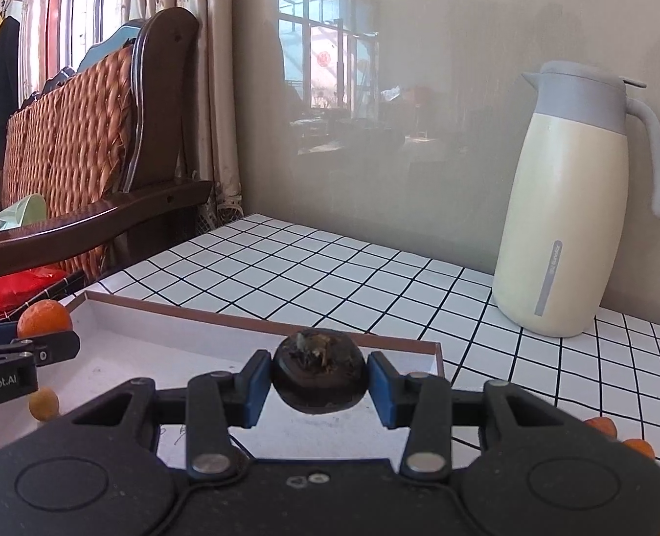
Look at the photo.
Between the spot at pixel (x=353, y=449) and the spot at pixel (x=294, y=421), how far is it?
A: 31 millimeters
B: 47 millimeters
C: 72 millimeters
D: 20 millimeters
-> B
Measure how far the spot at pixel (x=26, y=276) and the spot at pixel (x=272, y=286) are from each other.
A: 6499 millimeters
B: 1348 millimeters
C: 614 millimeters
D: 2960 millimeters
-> C
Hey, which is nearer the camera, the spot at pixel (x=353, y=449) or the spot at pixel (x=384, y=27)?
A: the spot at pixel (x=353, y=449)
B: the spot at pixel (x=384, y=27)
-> A
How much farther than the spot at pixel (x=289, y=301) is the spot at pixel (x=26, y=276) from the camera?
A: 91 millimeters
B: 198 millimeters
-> B
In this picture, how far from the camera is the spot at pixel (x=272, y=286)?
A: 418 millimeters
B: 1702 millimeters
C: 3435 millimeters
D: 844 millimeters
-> A
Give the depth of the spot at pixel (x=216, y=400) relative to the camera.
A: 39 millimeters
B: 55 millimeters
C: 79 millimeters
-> C
